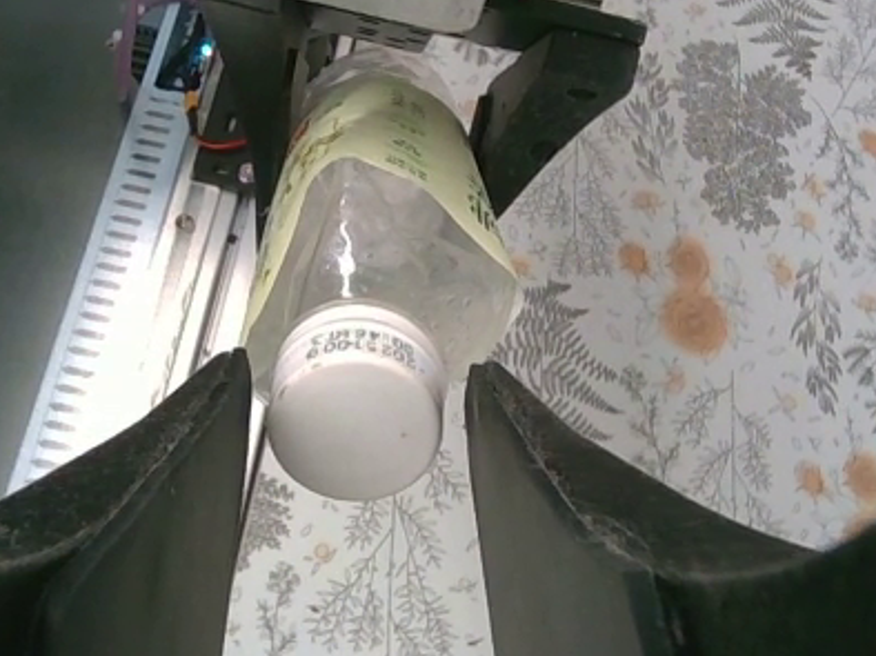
In this gripper camera view, is the white cap at pixel (359, 374) too wide to fit between fingers that open to 0.59 inches? Return a boolean.
Answer: true
Tell me the move, in the camera's own directions (left/right, up/down, forward/back), that brings the white cap at pixel (359, 374) to where the bottle at pixel (385, 279) is. (Unit: inches)
Answer: right by 0.2 inches; up by 0.6 inches; forward by 1.0 inches
